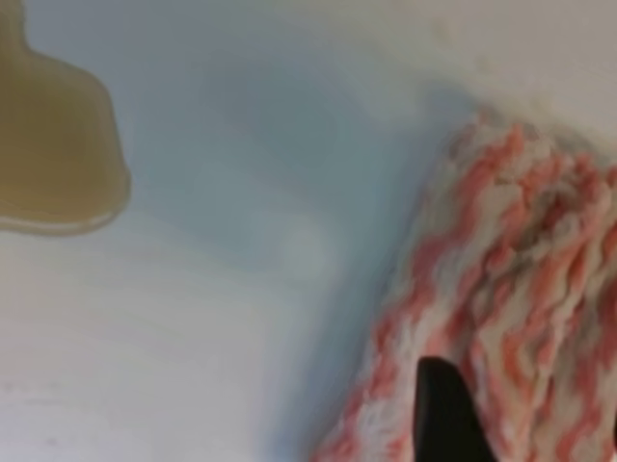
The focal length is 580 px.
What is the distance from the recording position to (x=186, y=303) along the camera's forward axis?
0.168 meters

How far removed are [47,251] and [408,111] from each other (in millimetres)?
106

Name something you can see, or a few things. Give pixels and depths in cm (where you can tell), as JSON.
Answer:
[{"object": "stain", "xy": [54, 144], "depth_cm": 15.7}, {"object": "rag", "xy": [511, 298]}]

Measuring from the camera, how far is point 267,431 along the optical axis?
17.6cm

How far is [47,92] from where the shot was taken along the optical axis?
0.155 m

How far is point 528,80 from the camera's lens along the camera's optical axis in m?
0.157

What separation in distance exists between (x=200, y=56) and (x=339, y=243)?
2.46 inches

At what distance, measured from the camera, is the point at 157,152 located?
15.9cm

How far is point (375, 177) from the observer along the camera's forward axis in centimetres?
16.1

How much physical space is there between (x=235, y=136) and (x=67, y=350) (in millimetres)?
79

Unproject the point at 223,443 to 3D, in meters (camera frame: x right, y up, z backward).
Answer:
(-0.022, -0.058, -0.176)

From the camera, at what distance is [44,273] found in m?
0.165

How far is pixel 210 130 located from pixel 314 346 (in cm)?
6.8

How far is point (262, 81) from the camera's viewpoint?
0.511 ft

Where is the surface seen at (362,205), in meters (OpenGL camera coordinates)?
(0.018, 0.012, -0.163)
